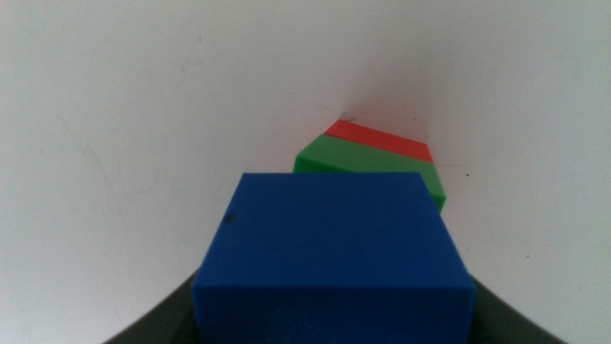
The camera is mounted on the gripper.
fingertips to the blue cube (centimetres) = 2.5
